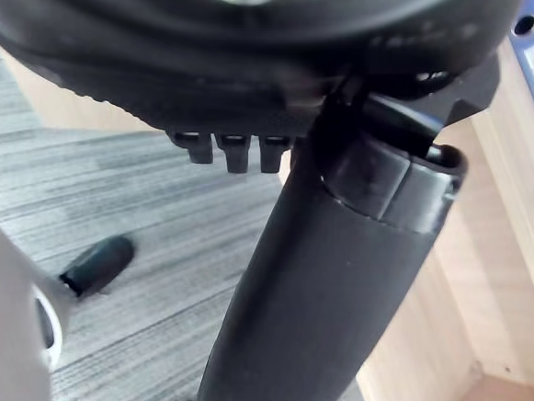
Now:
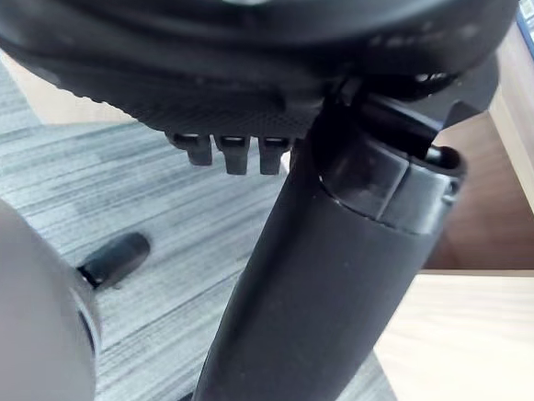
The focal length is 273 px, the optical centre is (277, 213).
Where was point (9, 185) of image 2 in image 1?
[4, 184]
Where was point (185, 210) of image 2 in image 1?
[177, 223]
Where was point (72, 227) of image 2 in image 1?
[60, 231]
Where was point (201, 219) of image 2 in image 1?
[193, 234]
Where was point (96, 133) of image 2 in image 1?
[98, 140]
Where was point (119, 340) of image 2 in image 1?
[92, 353]
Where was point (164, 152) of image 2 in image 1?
[163, 164]
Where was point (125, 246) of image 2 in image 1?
[111, 255]
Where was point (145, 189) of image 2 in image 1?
[140, 199]
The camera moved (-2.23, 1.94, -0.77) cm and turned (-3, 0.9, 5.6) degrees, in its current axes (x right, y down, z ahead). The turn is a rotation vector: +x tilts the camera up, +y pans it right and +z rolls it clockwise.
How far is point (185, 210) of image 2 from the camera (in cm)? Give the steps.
In image 1: (177, 223)
Lens distortion: small
Corrected for the turn = (177, 223) rotated by (3, -0.9, -5.6) degrees = (173, 219)
Shift in x = 173 - 185 = -12 px
Pixels from centre = 173 - 277 = -104 px
Depth = (focal length · move right - pixels from centre · move ahead) / shift = (273 · (-2.23) - (-104) · (-0.77)) / (-12) = (-608.79 - 80.08) / (-12) = -688.87 / (-12) = 57.4 cm
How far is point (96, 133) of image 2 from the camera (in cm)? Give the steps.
In image 1: (98, 140)
Lens distortion: small
Corrected for the turn = (98, 140) rotated by (3, -0.9, -5.6) degrees = (82, 142)
Shift in x = 82 - 96 = -14 px
Pixels from centre = 82 - 277 = -195 px
Depth = (focal length · move right - pixels from centre · move ahead) / shift = (273 · (-2.23) - (-195) · (-0.77)) / (-14) = (-608.79 - 150.15) / (-14) = -758.94 / (-14) = 54.2 cm
